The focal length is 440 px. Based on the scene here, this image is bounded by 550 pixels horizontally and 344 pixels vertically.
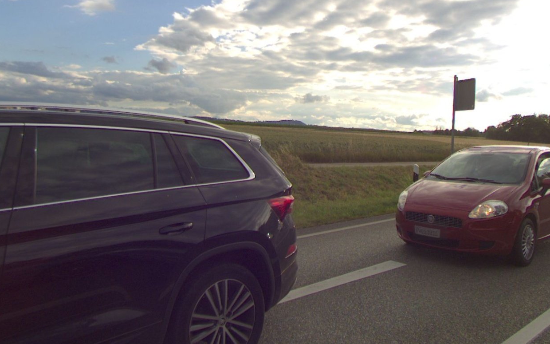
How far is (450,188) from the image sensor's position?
5.99 meters

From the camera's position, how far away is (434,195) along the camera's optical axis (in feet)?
19.4

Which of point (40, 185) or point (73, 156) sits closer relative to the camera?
point (40, 185)

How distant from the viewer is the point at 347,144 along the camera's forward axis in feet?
80.2

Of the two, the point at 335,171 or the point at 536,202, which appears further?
the point at 335,171

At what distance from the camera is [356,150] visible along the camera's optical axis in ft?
74.4

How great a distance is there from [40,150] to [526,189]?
5.62 metres

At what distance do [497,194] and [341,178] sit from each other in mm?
9222

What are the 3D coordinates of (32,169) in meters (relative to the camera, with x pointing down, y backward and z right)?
(-0.01, -2.16, -1.22)

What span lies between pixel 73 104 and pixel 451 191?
488 centimetres

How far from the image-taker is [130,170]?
8.48 feet

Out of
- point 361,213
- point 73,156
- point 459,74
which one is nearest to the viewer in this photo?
point 73,156

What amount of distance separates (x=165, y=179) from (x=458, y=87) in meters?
14.6

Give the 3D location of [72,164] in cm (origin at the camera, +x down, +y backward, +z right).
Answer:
(-4, -243, -114)

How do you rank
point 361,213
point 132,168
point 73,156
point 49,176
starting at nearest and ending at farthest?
point 49,176
point 73,156
point 132,168
point 361,213

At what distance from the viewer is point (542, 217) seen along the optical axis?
19.2 feet

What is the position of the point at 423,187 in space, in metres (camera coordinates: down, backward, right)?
(0.19, -6.25, 2.05)

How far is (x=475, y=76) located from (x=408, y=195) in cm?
990

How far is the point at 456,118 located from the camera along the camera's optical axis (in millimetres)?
15104

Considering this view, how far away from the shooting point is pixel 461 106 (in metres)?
15.2

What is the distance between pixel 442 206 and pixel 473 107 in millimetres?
10289

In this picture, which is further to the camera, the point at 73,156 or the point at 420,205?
the point at 420,205

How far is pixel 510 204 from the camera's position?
551 centimetres
